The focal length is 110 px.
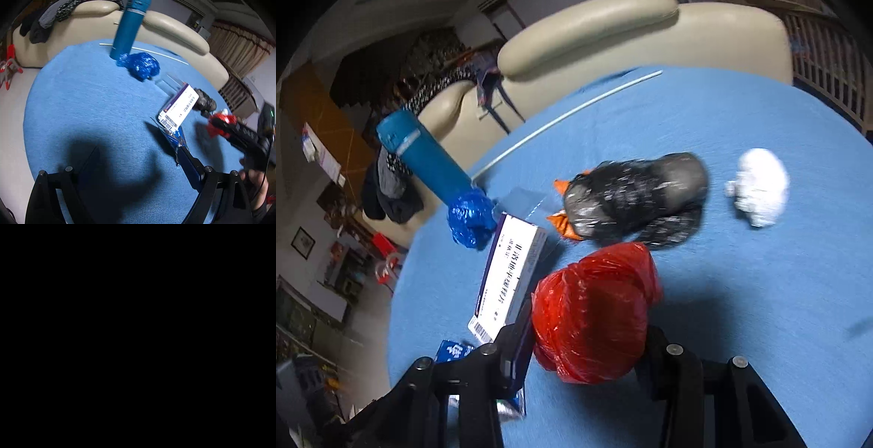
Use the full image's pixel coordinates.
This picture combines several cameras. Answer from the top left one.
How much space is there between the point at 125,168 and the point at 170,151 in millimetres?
82

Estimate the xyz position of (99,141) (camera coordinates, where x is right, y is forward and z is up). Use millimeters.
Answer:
(-52, 138, -32)

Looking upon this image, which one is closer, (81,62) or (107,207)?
(107,207)

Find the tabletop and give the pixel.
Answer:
(86, 103)

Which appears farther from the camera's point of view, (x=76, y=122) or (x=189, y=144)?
(x=189, y=144)

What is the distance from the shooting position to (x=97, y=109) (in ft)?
0.546

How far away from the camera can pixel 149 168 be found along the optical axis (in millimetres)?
139

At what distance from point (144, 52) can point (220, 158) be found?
497mm

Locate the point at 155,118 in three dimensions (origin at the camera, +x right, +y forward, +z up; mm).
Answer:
(33, 199, 0)

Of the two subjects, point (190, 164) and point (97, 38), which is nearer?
point (190, 164)

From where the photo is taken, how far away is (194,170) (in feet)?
0.232

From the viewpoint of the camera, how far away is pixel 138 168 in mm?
135

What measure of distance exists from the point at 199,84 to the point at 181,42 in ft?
1.130

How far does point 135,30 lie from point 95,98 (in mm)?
218

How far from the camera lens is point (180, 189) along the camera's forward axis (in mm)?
132

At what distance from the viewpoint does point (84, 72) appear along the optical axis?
206mm

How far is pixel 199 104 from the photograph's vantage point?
247mm

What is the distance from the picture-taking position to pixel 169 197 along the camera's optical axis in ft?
0.392
